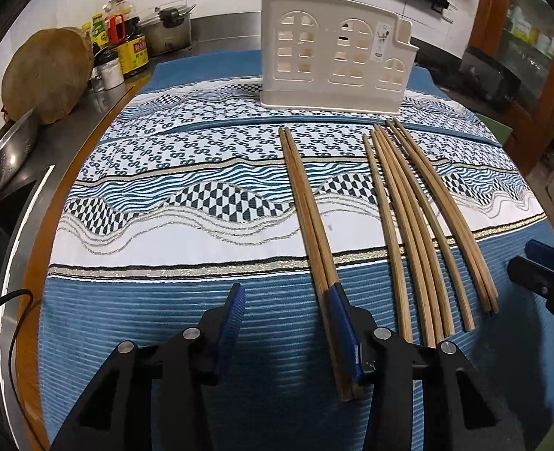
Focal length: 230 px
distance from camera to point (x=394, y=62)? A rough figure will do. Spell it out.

twenty centimetres

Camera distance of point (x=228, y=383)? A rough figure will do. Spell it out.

ten centimetres

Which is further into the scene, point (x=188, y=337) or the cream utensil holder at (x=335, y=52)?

the cream utensil holder at (x=335, y=52)

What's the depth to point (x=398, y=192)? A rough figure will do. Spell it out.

seventeen centimetres

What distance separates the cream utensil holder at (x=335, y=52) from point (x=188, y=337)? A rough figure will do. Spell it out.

twenty-seven centimetres

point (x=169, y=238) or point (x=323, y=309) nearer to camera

point (x=323, y=309)

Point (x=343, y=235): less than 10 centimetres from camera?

no

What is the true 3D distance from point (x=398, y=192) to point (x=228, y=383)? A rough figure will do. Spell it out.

nineteen centimetres

